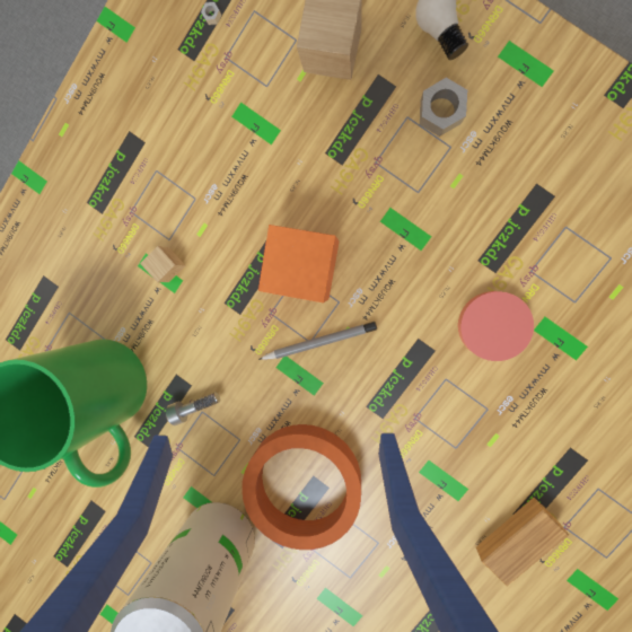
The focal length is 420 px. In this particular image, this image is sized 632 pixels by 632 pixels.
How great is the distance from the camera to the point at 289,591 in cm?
38.3

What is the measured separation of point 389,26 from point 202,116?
0.543ft

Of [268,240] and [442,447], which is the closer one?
[268,240]

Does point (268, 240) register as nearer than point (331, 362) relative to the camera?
Yes

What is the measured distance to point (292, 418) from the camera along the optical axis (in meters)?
0.368

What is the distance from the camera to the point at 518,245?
0.334 meters

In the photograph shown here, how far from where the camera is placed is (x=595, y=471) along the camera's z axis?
0.343m

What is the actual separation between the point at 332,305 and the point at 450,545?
230mm

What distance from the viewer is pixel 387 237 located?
1.131 feet

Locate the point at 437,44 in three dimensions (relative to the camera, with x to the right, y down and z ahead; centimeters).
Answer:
(9.4, -21.1, 32.7)

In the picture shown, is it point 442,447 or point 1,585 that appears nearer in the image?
point 442,447

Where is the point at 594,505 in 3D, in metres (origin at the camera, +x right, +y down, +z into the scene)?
(0.227, 0.155, 0.345)

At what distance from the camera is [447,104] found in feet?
1.084

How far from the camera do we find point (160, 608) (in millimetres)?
262

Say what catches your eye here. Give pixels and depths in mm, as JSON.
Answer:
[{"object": "cube", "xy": [298, 263], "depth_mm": 306}, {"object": "cap", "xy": [496, 325], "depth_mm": 330}, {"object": "bolt", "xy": [182, 411], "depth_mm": 363}, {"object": "pen", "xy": [322, 341], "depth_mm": 350}, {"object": "mug", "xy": [91, 395], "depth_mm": 305}, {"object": "can", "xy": [193, 576], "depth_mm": 289}]

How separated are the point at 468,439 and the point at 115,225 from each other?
354 mm

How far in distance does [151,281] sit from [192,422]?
13.1 centimetres

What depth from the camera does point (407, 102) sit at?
1.095 feet
